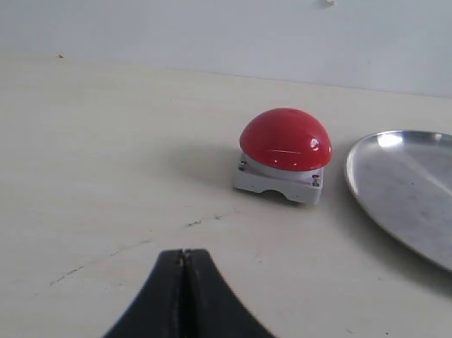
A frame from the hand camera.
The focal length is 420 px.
1. Seen from the wrist camera, is moving the red button toward the silver plate at column 399, row 171 a move to the right or to the left?
right
2. Assess: does a 17 in forward motion of the gripper take the fingertips past the red button? Answer yes or no.
Yes
